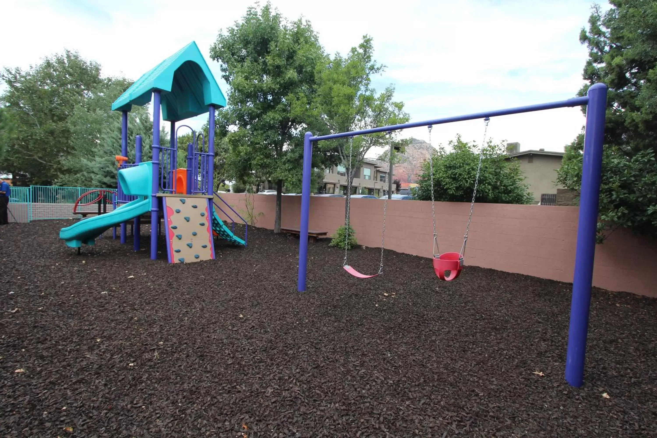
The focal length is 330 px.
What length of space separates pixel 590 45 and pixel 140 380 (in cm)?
1243

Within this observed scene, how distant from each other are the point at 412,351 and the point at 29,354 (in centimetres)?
311

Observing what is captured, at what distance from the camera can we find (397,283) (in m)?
5.11

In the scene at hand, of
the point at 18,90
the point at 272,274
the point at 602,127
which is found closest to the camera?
the point at 602,127

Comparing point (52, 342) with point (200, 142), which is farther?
point (200, 142)

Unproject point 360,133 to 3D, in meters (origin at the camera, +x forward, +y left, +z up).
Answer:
(4.05, -0.39, 1.04)

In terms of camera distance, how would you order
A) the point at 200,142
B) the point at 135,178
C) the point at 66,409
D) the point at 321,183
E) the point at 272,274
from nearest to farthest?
the point at 66,409, the point at 272,274, the point at 135,178, the point at 200,142, the point at 321,183

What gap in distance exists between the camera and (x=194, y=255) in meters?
6.28

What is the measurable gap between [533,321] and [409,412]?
7.98ft

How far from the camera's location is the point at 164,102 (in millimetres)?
8180

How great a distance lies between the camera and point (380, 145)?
27.5 feet

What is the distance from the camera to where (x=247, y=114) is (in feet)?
31.2

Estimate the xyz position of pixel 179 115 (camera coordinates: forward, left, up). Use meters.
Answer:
(8.34, 3.75, 2.60)

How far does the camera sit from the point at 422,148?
29.6 meters

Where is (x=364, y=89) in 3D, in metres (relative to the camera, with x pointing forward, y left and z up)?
(8.23, -0.90, 3.21)

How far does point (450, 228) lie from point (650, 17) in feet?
17.5

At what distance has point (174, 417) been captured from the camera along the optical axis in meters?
2.00

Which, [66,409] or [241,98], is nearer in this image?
[66,409]

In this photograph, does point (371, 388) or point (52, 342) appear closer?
point (371, 388)

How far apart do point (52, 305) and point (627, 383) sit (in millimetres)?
5478

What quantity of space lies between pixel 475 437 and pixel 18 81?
31.6m

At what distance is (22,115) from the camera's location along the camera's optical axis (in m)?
22.3

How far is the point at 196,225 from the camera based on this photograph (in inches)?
254
